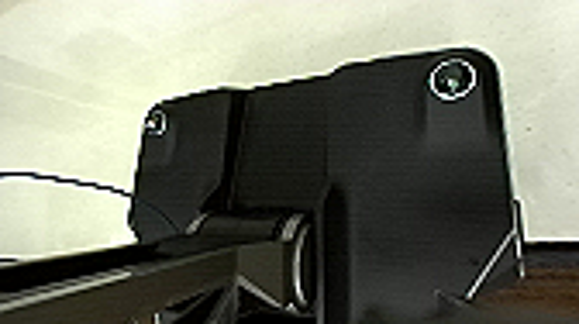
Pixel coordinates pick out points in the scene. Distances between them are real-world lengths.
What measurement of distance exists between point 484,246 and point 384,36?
1.882 feet

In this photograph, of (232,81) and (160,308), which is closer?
(160,308)

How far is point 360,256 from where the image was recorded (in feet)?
1.384

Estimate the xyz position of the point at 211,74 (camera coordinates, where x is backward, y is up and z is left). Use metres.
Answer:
(-0.974, 0.275, 0.239)

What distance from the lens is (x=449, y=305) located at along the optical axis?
0.154 meters

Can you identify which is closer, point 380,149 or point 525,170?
point 380,149

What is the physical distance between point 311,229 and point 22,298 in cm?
30.1

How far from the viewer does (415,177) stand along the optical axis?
42.3 cm

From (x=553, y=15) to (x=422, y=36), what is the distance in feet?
0.808

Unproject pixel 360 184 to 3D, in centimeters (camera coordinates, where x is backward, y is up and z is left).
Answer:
(-44.1, -3.2, -10.1)

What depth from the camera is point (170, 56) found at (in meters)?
1.058

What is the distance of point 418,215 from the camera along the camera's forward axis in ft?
1.354

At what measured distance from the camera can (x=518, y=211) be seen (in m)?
0.395

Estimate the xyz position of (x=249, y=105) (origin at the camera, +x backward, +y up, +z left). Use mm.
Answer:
(-617, 113, 77)

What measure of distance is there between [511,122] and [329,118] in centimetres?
40.9

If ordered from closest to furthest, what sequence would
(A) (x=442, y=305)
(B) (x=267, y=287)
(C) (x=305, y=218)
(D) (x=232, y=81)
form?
1. (A) (x=442, y=305)
2. (B) (x=267, y=287)
3. (C) (x=305, y=218)
4. (D) (x=232, y=81)

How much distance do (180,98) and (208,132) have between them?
0.115 meters

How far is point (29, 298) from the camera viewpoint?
0.159 metres

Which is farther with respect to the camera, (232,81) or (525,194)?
(232,81)

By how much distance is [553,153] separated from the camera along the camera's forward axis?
58.5cm

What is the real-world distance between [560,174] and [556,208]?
6.4cm

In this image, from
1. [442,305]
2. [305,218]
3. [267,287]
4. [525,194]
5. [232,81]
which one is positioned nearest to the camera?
[442,305]

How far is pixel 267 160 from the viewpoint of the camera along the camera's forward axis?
559 millimetres
